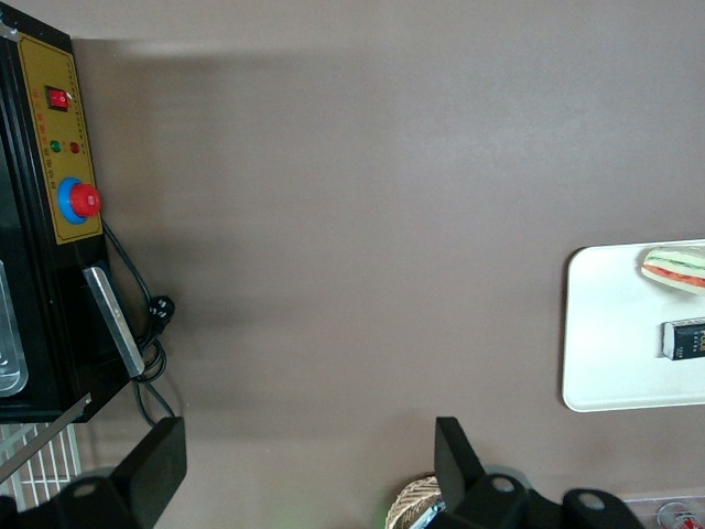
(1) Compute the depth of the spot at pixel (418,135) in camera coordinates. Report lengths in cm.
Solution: 55.7 centimeters
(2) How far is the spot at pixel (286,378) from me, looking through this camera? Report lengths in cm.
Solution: 63.3 centimeters
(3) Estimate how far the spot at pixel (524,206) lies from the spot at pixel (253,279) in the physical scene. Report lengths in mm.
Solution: 385 millimeters
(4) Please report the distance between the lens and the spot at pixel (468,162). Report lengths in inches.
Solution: 22.2 inches
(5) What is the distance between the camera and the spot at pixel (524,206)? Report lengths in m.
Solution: 0.578 meters
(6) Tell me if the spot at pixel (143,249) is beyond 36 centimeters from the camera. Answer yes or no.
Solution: yes
